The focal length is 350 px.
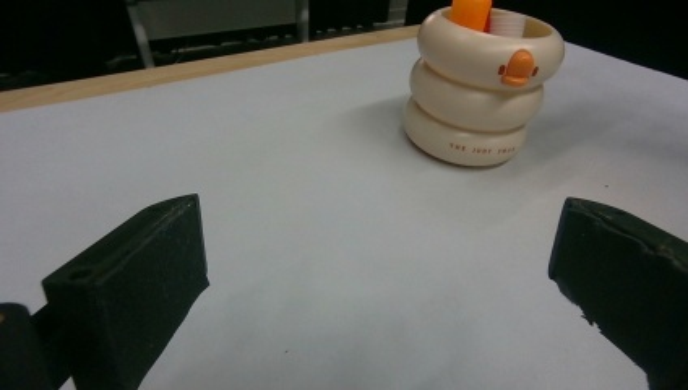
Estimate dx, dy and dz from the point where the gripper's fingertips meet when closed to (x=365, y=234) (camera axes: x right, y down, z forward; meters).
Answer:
(0.004, 0.017, 0.108)

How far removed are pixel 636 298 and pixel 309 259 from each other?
0.159 m

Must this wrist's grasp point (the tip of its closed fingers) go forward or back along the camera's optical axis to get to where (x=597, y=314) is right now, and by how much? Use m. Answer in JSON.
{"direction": "back", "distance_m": 0.041}

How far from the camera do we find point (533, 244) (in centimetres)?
22.6

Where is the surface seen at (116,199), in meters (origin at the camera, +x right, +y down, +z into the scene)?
(-0.149, 0.002, 0.229)

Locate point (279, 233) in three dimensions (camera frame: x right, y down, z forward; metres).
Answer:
(-0.039, 0.023, 0.217)

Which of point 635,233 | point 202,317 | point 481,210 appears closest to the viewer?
point 635,233

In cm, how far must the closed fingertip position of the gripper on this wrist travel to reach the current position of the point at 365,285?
9.0

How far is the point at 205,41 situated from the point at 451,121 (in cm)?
209.8

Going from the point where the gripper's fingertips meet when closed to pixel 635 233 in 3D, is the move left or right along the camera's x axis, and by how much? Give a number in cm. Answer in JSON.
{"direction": "right", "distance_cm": 4.5}

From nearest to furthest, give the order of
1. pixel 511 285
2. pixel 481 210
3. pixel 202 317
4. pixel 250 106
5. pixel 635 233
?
pixel 635 233, pixel 202 317, pixel 511 285, pixel 481 210, pixel 250 106

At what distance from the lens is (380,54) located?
466 millimetres

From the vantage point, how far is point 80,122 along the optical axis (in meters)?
0.293

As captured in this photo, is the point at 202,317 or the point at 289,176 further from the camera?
the point at 289,176

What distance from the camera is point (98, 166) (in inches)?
9.92

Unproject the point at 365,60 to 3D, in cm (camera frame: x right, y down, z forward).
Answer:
(2.8, -16.9, 44.2)

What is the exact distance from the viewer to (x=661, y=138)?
34.6cm

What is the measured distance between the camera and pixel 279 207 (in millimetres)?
235

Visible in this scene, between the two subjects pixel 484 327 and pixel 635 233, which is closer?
pixel 635 233

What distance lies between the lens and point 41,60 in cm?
148.9

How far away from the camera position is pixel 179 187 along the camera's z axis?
0.242m

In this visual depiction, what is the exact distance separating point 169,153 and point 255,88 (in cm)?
12.9

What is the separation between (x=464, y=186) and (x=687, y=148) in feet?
0.818

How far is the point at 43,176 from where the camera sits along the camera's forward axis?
0.240 metres

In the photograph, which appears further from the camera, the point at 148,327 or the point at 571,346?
the point at 571,346

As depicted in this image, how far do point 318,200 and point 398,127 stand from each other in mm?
125

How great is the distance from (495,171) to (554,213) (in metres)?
0.054
